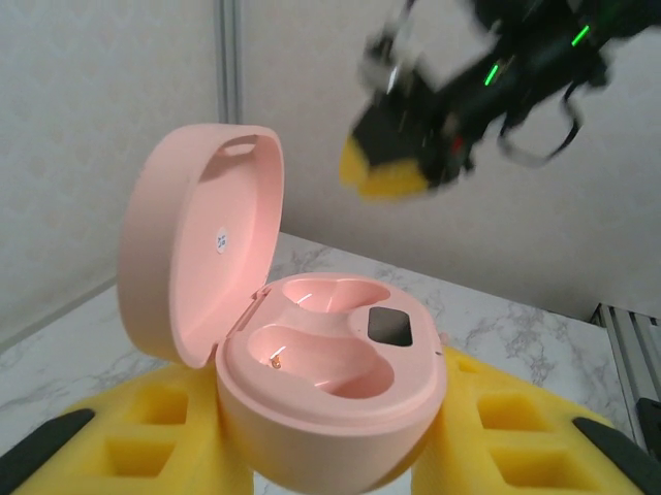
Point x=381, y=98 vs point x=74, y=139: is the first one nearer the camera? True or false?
True
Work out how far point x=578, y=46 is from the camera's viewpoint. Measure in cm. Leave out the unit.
27.0
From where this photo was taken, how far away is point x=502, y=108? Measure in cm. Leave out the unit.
29.0
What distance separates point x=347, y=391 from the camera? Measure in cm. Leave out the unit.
7.8
